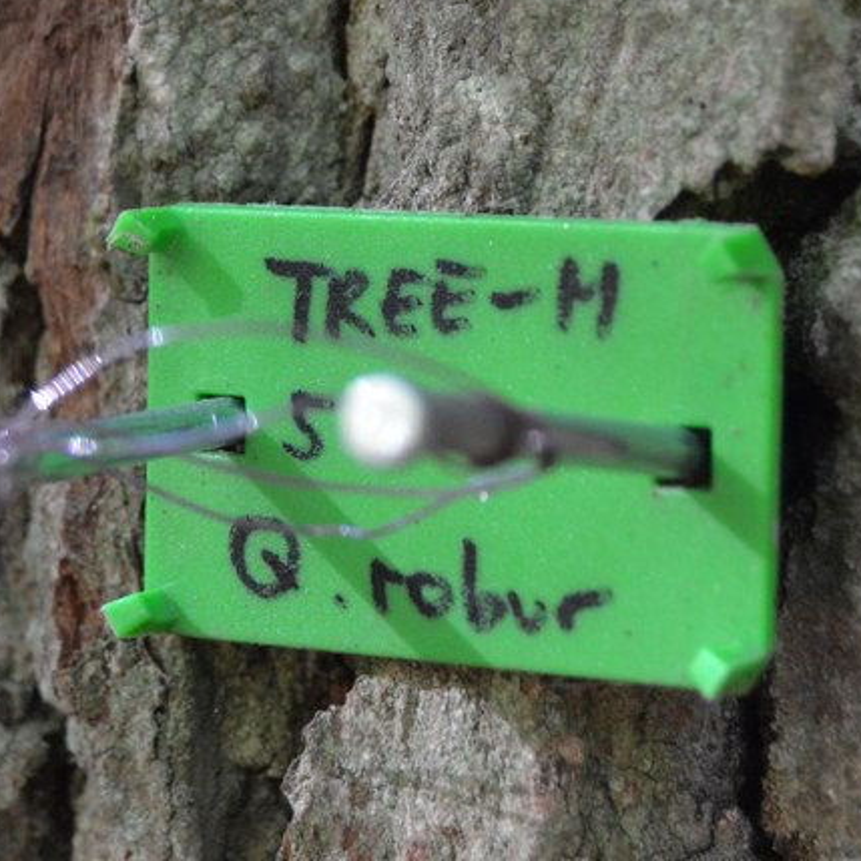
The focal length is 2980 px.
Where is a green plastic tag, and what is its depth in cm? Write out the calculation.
Location: (530, 356)
Edges: (151, 396), (775, 478)
Size in pixels = √((775 - 151)² + (478 - 396)²) = 629 px
Real size ≈ 6.3 cm
Distance from the camera = focal length × real size / size in pixels = 2980 × 6.3 / 629 = 29.8 cm
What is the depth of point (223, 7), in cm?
33.2
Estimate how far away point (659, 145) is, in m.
0.30
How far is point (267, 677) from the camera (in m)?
0.33
